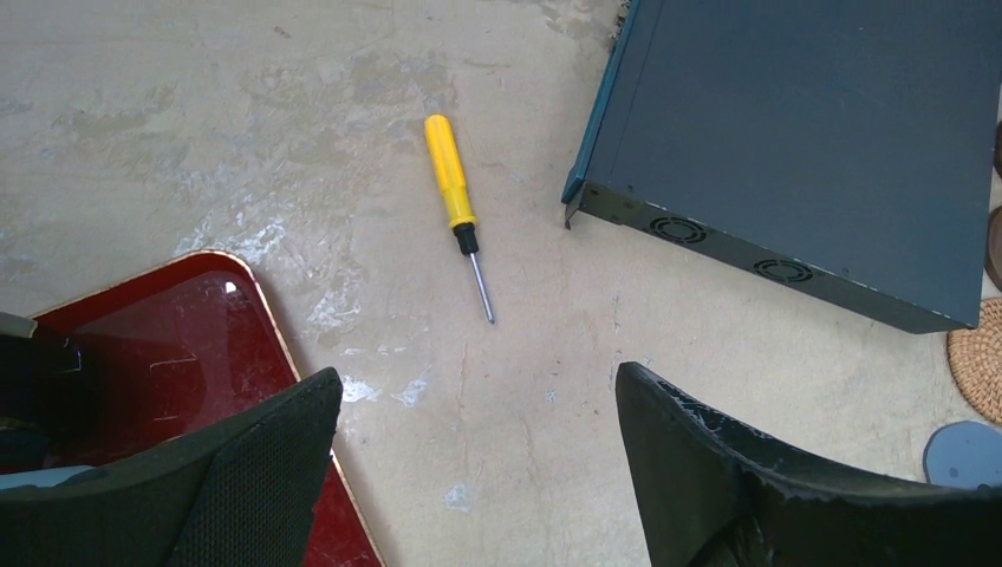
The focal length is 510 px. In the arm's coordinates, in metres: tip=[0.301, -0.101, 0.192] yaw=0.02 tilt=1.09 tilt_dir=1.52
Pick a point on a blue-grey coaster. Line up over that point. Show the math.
Blue-grey coaster: at (962, 461)
Going straight down, the gripper lands at: (455, 397)
Error right in the image ≈ 0.364 m
Error up in the image ≈ -0.041 m
Image right, in the arm's axes = (cos(yaw), sin(yaw)) = (cos(0.02), sin(0.02)) = (1.000, 0.020)
Image up, in the arm's axes = (-sin(yaw), cos(yaw)) = (-0.020, 1.000)
Move = error right × image right + error up × image up = 0.364 × (1.000, 0.020) + (-0.041) × (-0.020, 1.000) = (0.365, -0.034) m
Goal = tip + move = (0.301, -0.101) + (0.365, -0.034) = (0.666, -0.135) m
Length of the move = √(0.365² + (-0.034)²) = 0.367 m
Lined up before the move (within 0.02 m)? 0.367 ≥ 0.02, so no
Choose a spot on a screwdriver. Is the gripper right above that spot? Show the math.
Screwdriver: at (440, 138)
Going straight down, the gripper lands at: (455, 397)
Error right in the image ≈ -0.017 m
Error up in the image ≈ 0.167 m
Image right, in the arm's axes = (cos(yaw), sin(yaw)) = (cos(0.02), sin(0.02)) = (1.000, 0.020)
Image up, in the arm's axes = (-sin(yaw), cos(yaw)) = (-0.020, 1.000)
Move = error right × image right + error up × image up = -0.017 × (1.000, 0.020) + 0.167 × (-0.020, 1.000) = (-0.020, 0.167) m
Goal = tip + move = (0.301, -0.101) + (-0.020, 0.167) = (0.281, 0.066) m
Length of the move = √((-0.020)² + 0.167²) = 0.168 m
Lined up (within 0.02 m)? 0.168 ≥ 0.02, so no
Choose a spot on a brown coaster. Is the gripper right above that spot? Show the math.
Brown coaster: at (971, 345)
Going straight down, the gripper lands at: (455, 397)
Error right in the image ≈ 0.387 m
Error up in the image ≈ 0.042 m
Image right, in the arm's axes = (cos(yaw), sin(yaw)) = (cos(0.02), sin(0.02)) = (1.000, 0.020)
Image up, in the arm's axes = (-sin(yaw), cos(yaw)) = (-0.020, 1.000)
Move = error right × image right + error up × image up = 0.387 × (1.000, 0.020) + 0.042 × (-0.020, 1.000) = (0.386, 0.050) m
Goal = tip + move = (0.301, -0.101) + (0.386, 0.050) = (0.687, -0.051) m
Length of the move = √(0.386² + 0.050²) = 0.389 m
Lined up (within 0.02 m)? 0.389 ≥ 0.02, so no
